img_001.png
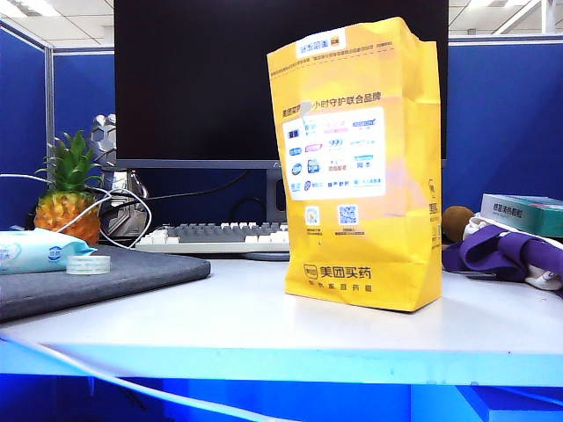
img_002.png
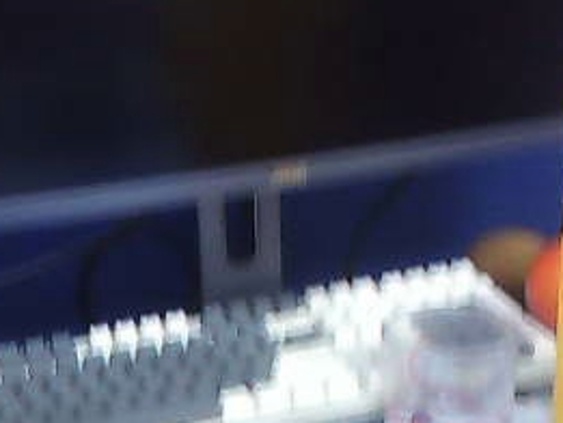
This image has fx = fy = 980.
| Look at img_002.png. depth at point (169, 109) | 0.593 m. |
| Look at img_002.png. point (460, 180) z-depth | 0.826 m. |
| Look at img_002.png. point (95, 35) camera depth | 0.567 m. |
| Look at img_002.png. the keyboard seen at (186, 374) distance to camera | 0.642 m. |
